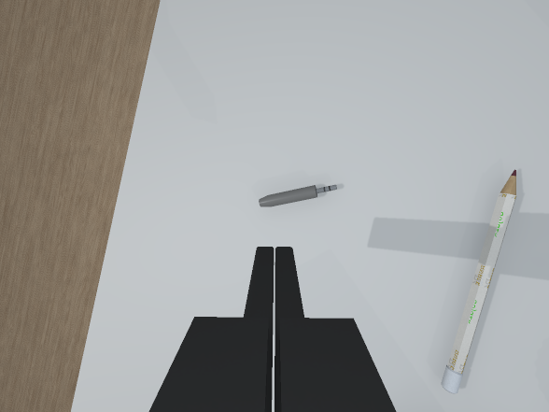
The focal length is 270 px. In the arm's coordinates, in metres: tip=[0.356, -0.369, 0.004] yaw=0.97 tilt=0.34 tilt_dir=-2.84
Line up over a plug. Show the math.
Plug: pixel (293, 195)
Where the gripper would land: (298, 245)
Gap right in the picture ~ -0.002 m
Gap up in the picture ~ 0.035 m
Picture right, in the arm's axes = (cos(yaw), sin(yaw)) = (cos(0.97), sin(0.97)) = (0.565, 0.825)
Picture up, in the arm's axes = (-sin(yaw), cos(yaw)) = (-0.825, 0.565)
Move = gap right * picture right + gap up * picture up = -0.002 * (0.565, 0.825) + 0.035 * (-0.825, 0.565) = (-0.030, 0.018) m
Goal = tip + move = (0.356, -0.369) + (-0.030, 0.018) = (0.326, -0.351) m
Length of the move = sqrt((-0.030)**2 + 0.018**2) = 0.035 m
Lined up already (within 0.02 m)? 0.035 >= 0.02, so no
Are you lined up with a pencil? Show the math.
Pencil: pixel (480, 286)
Where the gripper would land: (298, 245)
Gap right in the picture ~ 0.108 m
Gap up in the picture ~ -0.018 m
Picture right, in the arm's axes = (cos(yaw), sin(yaw)) = (cos(0.97), sin(0.97)) = (0.565, 0.825)
Picture up, in the arm's axes = (-sin(yaw), cos(yaw)) = (-0.825, 0.565)
Move = gap right * picture right + gap up * picture up = 0.108 * (0.565, 0.825) + (-0.018) * (-0.825, 0.565) = (0.076, 0.079) m
Goal = tip + move = (0.356, -0.369) + (0.076, 0.079) = (0.432, -0.290) m
Length of the move = sqrt(0.076**2 + 0.079**2) = 0.110 m
Lined up (within 0.02 m)? 0.110 >= 0.02, so no
